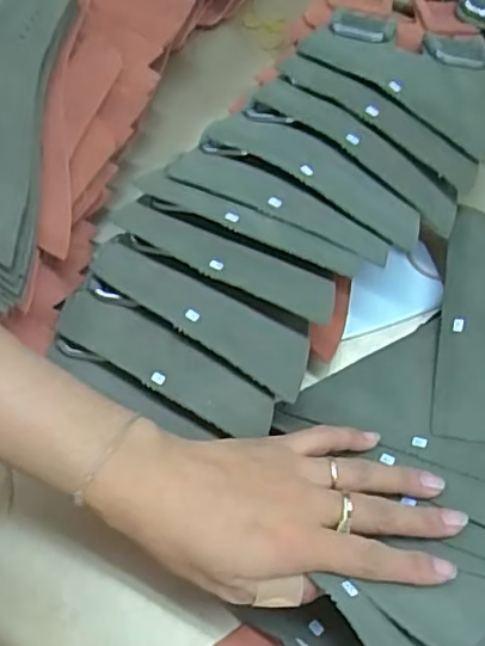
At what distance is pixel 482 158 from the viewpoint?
0.424 metres

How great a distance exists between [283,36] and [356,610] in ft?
1.372

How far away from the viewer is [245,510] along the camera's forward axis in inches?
12.20

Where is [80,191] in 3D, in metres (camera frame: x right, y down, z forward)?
(-0.105, -0.084, 0.458)

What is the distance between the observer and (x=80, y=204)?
1.503ft

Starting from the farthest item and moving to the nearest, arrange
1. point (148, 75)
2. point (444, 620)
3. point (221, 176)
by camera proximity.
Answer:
point (148, 75), point (221, 176), point (444, 620)

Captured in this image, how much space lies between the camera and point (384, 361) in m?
0.421

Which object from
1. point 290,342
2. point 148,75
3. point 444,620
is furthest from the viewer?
point 148,75

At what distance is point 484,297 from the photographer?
42.2 cm

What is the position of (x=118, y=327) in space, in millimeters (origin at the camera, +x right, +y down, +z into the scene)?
(-76, 4, 425)

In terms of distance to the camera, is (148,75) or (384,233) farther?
(148,75)

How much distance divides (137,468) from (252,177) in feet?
0.666

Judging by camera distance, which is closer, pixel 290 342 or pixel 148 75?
pixel 290 342

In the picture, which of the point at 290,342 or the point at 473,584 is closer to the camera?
the point at 473,584

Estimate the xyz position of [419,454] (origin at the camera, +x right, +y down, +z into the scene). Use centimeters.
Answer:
(10.0, 7.4, 37.6)

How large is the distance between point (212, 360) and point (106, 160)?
0.164 m

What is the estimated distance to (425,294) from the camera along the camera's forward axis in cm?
44.6

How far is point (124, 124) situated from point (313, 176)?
0.140 meters

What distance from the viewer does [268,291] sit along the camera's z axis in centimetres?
38.9

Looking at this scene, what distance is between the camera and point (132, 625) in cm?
37.8

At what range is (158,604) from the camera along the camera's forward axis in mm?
386

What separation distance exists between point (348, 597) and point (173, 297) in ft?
0.645

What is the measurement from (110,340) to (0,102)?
0.153 meters
